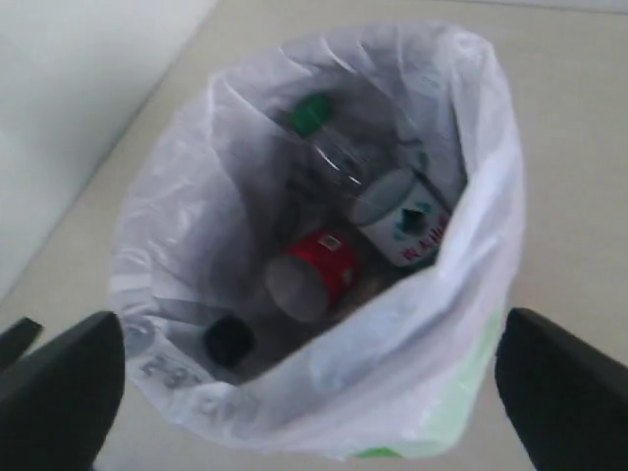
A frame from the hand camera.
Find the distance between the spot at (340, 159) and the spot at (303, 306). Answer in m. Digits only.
0.119
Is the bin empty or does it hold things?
It holds several items, including a can and a bottle.
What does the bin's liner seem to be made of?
It seems to be made of thin white plastic.
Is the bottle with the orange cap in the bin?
There is a clear bottle in the bin, but its cap is green, not orange.
